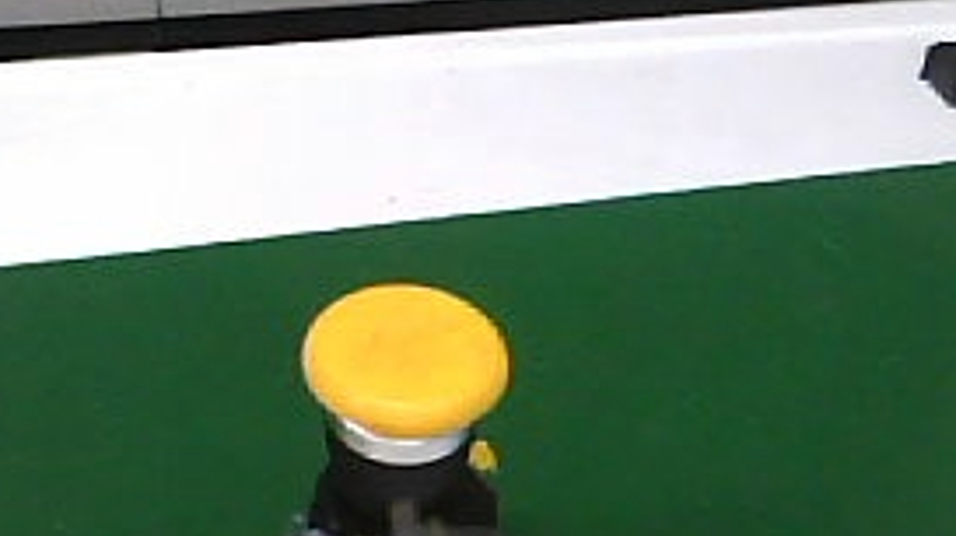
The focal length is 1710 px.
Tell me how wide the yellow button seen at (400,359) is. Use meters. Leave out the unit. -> 0.035
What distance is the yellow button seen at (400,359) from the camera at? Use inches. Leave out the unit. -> 11.6
